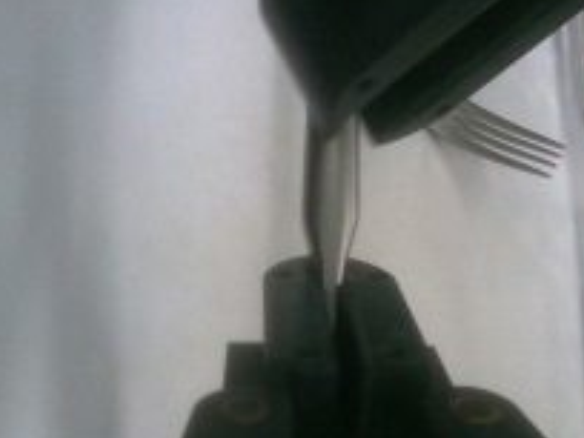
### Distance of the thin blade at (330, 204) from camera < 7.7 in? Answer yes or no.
Yes.

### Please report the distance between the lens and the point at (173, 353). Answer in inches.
Around 6.1 in.

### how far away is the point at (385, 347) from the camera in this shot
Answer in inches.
I'd estimate 3.0 in.

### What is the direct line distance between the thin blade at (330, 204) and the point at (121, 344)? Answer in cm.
It comes to 8.3 cm.

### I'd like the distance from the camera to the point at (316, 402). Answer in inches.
Roughly 2.9 in from the viewpoint.

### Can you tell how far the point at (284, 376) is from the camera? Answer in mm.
Around 75 mm.

